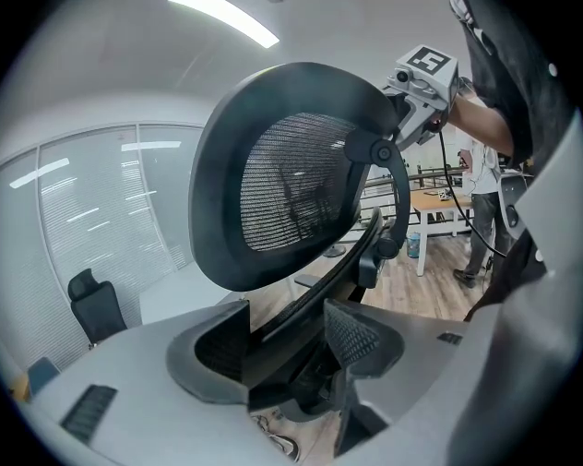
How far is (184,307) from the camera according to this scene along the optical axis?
0.52 metres

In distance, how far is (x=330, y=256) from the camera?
209.3cm

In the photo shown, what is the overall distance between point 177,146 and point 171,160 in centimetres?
19.6

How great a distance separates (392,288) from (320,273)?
0.87 m

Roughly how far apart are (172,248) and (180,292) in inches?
25.79

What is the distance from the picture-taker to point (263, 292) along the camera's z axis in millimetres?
1693

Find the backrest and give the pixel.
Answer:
(291, 180)

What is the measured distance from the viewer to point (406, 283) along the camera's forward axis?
1.08 meters

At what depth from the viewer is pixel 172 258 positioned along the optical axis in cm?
106.7

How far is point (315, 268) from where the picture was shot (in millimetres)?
1909

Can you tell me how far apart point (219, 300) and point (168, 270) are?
3.112 feet

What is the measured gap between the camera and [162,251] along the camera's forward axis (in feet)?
3.27

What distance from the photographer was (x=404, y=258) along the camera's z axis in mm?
1416

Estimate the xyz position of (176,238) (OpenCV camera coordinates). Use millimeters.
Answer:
(-1119, 55, 1123)

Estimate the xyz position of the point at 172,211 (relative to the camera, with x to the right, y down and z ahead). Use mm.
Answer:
(-1158, -208, 1103)
